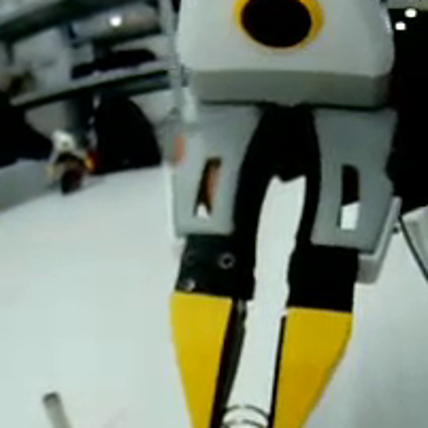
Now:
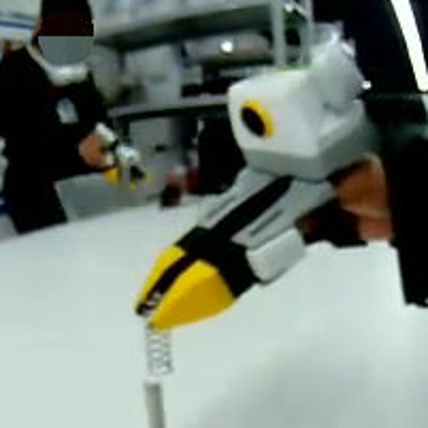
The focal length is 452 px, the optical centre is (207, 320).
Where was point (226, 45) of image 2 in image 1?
[115, 20]
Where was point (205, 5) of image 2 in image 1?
out of view
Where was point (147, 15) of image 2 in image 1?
[32, 1]
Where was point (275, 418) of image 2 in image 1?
hidden
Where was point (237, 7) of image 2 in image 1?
out of view
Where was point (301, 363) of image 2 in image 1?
hidden
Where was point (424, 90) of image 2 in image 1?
hidden
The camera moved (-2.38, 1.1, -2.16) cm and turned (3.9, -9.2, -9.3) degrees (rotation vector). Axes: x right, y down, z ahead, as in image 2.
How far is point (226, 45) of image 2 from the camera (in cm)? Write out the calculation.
In image 1: (115, 20)
Lens distortion: too large to triangulate
Depth by eye: about 377.4 cm
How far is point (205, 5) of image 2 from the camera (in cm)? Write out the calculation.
In image 1: out of view, so can't triangulate
Depth by eye: about 214.5 cm
